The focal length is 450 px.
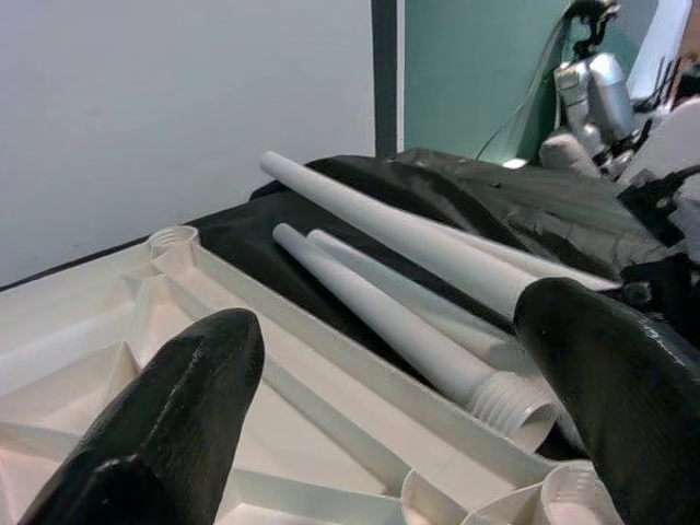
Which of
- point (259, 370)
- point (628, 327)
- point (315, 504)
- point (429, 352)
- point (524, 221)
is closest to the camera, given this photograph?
point (628, 327)

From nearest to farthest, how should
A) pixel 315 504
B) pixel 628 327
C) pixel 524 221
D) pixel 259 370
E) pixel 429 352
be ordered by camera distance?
pixel 628 327
pixel 259 370
pixel 315 504
pixel 429 352
pixel 524 221

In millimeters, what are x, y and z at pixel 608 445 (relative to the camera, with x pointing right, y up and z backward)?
(42, -30, -73)

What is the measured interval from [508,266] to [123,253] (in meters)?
0.36

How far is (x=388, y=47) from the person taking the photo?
0.86m

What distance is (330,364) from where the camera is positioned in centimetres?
30.5

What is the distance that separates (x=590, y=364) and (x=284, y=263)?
15.32 inches

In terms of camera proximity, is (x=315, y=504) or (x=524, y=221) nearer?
(x=315, y=504)

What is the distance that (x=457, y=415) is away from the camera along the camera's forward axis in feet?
0.78

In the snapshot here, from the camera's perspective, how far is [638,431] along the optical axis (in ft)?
0.22

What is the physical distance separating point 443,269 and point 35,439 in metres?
0.26

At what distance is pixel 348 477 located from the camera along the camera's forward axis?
0.737ft

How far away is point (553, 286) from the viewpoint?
0.09 m

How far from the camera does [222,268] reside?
406mm

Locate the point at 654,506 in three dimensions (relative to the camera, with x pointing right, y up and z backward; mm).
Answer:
(43, -35, -64)

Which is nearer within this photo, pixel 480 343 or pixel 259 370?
pixel 259 370

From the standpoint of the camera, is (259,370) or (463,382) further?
(463,382)

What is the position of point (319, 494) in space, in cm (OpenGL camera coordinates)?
(-1.8, -11.4, -21.7)

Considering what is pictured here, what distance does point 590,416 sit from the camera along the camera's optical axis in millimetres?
78

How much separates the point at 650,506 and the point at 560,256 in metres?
0.43

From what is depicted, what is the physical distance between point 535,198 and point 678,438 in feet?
1.84

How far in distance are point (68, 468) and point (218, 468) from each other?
0.081 ft

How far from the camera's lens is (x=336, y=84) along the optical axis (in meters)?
0.85
